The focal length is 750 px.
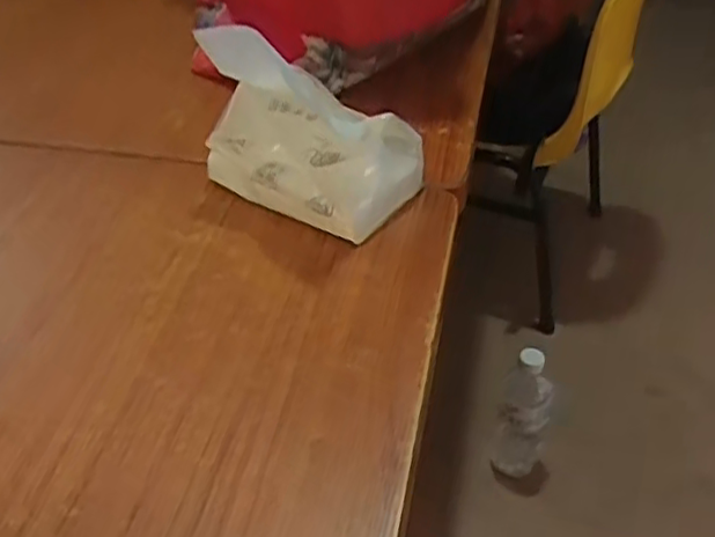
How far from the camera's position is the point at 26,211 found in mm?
524

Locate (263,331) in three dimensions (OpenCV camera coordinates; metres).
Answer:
(-0.054, 0.036, 0.425)

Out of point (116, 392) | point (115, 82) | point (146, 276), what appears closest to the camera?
point (116, 392)

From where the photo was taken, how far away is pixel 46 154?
58.2 cm

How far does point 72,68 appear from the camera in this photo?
66.9 cm

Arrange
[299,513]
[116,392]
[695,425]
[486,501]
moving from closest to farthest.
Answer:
[299,513] → [116,392] → [486,501] → [695,425]

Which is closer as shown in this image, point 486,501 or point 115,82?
point 115,82

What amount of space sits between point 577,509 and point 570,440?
3.90 inches

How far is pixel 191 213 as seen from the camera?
0.516 metres

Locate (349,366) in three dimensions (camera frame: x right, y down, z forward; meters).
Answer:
(-0.004, 0.055, 0.420)

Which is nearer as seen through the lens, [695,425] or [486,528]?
[486,528]

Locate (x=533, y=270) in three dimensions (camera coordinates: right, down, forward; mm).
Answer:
(283, 3, 1197)

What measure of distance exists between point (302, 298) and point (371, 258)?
0.199 feet

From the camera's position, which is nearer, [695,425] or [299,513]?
[299,513]

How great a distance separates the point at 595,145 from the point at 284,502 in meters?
1.189

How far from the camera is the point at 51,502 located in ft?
1.139

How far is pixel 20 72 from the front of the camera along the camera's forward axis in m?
0.671

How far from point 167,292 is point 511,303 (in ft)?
2.783

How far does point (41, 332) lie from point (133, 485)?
130mm

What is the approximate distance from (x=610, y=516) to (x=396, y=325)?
81.9 cm

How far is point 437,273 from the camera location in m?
0.463

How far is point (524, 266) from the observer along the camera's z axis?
118.6 cm

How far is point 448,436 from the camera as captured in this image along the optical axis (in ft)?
3.496
